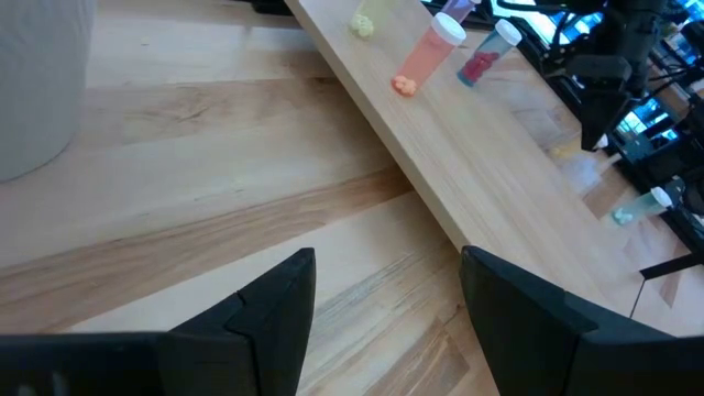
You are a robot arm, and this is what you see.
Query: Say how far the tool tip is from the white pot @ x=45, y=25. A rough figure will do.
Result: 15 cm.
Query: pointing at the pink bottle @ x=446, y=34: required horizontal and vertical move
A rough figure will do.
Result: Right by 5 cm, up by 8 cm.
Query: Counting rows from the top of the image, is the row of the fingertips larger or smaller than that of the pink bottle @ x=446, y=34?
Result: Larger.
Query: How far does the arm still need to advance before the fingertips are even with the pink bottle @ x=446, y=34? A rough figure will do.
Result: 18 cm.
